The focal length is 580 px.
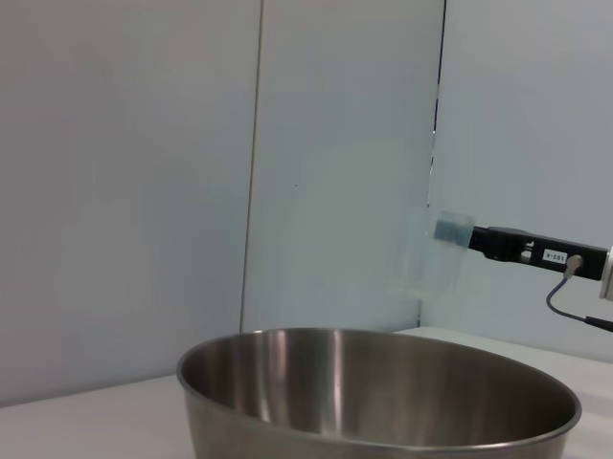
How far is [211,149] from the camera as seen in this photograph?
0.614m

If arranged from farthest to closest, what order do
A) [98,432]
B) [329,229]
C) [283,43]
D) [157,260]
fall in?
1. [329,229]
2. [283,43]
3. [157,260]
4. [98,432]

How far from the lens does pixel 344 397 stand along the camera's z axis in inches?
16.22

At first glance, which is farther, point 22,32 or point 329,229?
point 329,229

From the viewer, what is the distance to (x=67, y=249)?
20.16 inches

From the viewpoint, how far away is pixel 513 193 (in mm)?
855

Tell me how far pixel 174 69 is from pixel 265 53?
12.7 centimetres

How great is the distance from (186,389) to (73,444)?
0.635 ft

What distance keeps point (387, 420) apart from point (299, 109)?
417 mm

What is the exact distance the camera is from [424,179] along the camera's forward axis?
934mm

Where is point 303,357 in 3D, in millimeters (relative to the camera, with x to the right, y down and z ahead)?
(2, 89, 413)

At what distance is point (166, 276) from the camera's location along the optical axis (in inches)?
23.15

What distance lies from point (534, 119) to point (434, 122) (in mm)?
158

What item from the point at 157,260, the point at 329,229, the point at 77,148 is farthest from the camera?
the point at 329,229

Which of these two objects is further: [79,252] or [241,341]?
[79,252]

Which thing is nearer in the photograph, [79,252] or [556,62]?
[79,252]

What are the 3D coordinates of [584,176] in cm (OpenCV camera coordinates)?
(38.1, -7.5, 78.9)

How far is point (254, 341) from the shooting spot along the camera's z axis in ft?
1.289

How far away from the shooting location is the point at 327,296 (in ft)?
2.562

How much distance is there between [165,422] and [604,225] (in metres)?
0.610

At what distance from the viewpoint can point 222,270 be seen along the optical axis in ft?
2.104

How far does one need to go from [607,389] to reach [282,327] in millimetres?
373

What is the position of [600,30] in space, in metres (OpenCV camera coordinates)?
(0.397, -0.268, 0.780)
